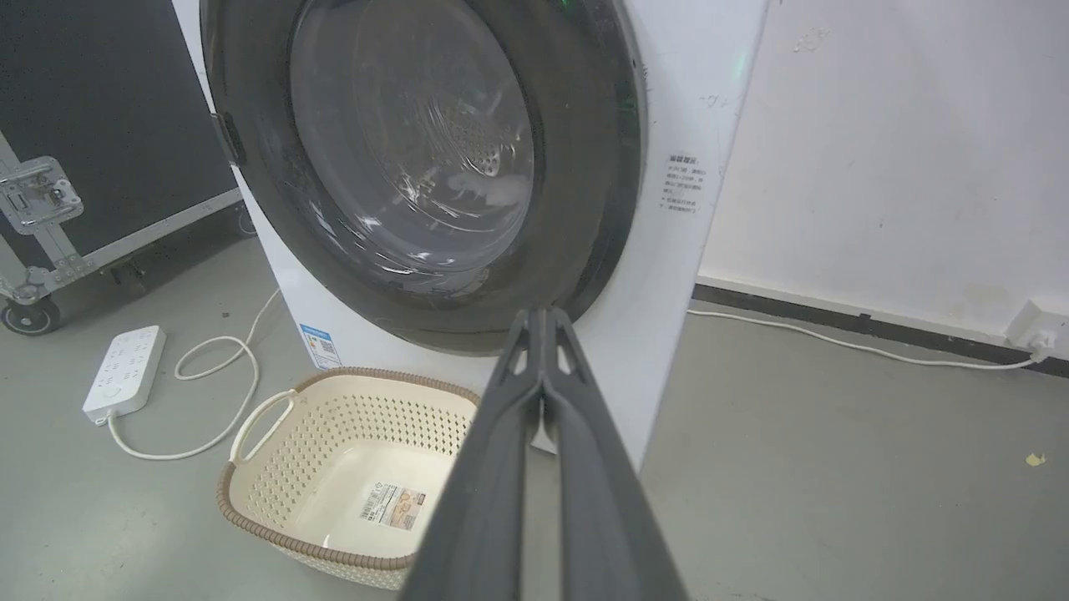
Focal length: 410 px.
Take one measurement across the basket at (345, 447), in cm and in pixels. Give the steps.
True size ~ 24.7 cm
Opposite edges: (299, 560), (378, 370)
Size in pixels = sqrt((378 - 299)**2 + (560 - 370)**2) = 206 px
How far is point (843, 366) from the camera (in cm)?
80.4
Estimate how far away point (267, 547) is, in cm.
54.2
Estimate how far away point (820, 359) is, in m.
0.820
